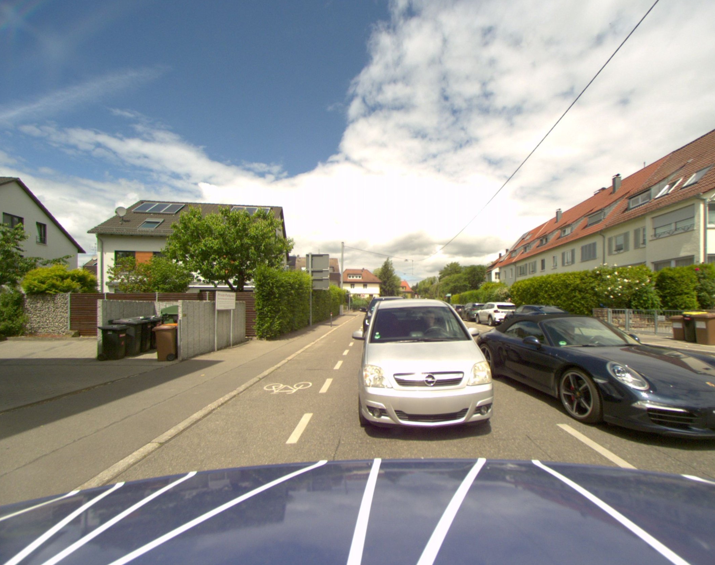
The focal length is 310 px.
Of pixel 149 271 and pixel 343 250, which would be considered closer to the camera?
pixel 149 271

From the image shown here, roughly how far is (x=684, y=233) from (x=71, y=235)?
150ft

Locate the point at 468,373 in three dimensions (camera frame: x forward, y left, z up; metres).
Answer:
(3.44, -1.30, -1.07)

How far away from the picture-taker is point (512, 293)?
25.3m

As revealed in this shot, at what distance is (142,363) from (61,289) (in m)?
8.66

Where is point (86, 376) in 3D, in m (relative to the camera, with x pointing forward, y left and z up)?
(7.37, 6.17, -2.18)

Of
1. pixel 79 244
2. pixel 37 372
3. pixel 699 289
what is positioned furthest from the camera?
pixel 79 244

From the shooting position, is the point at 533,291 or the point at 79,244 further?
the point at 79,244

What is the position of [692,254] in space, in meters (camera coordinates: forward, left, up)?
(16.20, -18.90, 1.57)

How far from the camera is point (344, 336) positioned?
1570 centimetres

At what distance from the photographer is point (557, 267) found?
1319 inches

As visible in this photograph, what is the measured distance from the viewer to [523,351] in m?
4.55

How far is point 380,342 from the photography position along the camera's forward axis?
5343 millimetres

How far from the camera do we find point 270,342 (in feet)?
41.9

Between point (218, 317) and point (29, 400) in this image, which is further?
point (218, 317)

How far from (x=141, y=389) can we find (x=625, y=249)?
30887 millimetres

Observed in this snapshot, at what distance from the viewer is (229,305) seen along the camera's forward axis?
1074cm

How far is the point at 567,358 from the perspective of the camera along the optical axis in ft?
13.2

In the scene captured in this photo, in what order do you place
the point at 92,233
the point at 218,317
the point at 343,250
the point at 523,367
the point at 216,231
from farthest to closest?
the point at 343,250 → the point at 92,233 → the point at 216,231 → the point at 218,317 → the point at 523,367

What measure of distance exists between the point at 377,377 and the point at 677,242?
23452mm

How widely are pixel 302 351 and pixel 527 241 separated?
4746cm

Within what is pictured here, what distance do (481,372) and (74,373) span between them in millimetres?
9238

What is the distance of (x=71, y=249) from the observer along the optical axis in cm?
2980
